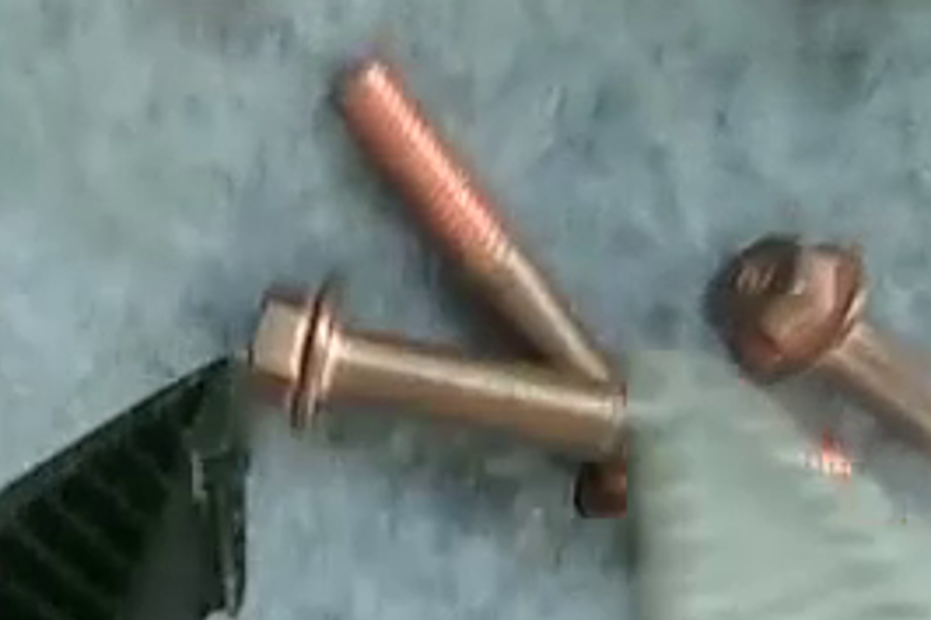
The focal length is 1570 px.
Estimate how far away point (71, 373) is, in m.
0.20
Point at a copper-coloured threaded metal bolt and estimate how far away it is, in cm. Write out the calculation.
Pixel: (309, 359)
Opposite edges: (252, 336), (603, 454)
Span in pixels = √((603 - 252)² + (454 - 336)²) = 370 px
Actual span ≈ 4.9 cm
Depth = focal length · actual span / span in pixels = 1570 · 4.9 / 370 = 20.8 cm
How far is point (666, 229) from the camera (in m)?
0.21
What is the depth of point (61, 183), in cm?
19.6
